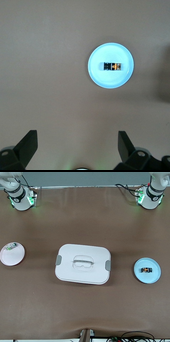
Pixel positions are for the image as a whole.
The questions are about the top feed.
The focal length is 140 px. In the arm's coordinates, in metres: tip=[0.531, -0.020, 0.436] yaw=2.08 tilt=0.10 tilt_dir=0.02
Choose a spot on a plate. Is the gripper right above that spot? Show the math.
Plate: at (95, 76)
Spot straight below the gripper: (88, 82)
Gap right in the picture ~ 0.029 m
Gap up in the picture ~ 0.029 m
Picture right, in the arm's axes = (cos(yaw), sin(yaw)) = (cos(2.08), sin(2.08)) = (-0.487, 0.873)
Picture up, in the arm's axes = (-sin(yaw), cos(yaw)) = (-0.873, -0.487)
Move = gap right * picture right + gap up * picture up = 0.029 * (-0.487, 0.873) + 0.029 * (-0.873, -0.487) = (-0.039, 0.011) m
Goal = tip + move = (0.531, -0.020) + (-0.039, 0.011) = (0.492, -0.009) m
Length of the move = sqrt((-0.039)**2 + 0.011**2) = 0.041 m
Lined up (within 0.02 m)? 0.041 >= 0.02, so no
